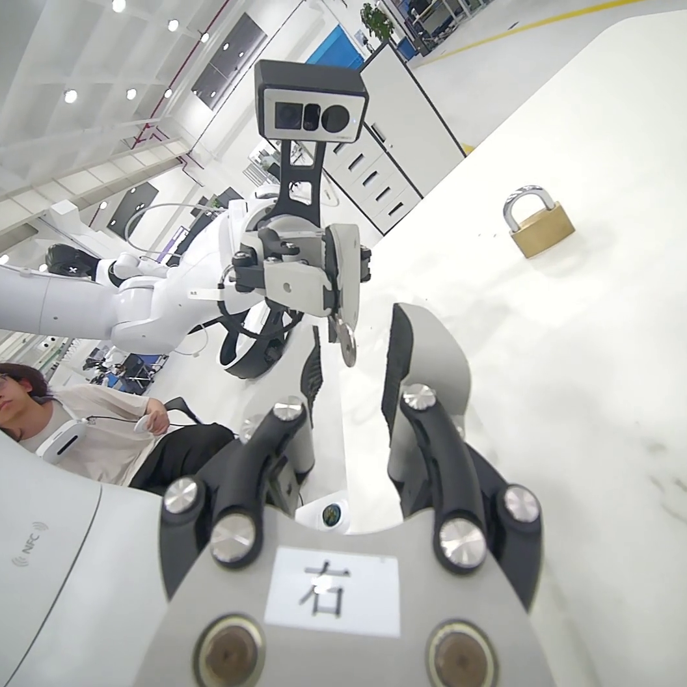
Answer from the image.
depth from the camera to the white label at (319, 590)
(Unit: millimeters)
50 millimeters
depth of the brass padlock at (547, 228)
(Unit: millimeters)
263 millimeters
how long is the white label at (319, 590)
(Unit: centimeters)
2.1 centimeters
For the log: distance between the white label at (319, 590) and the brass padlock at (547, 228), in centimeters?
31.0 centimeters
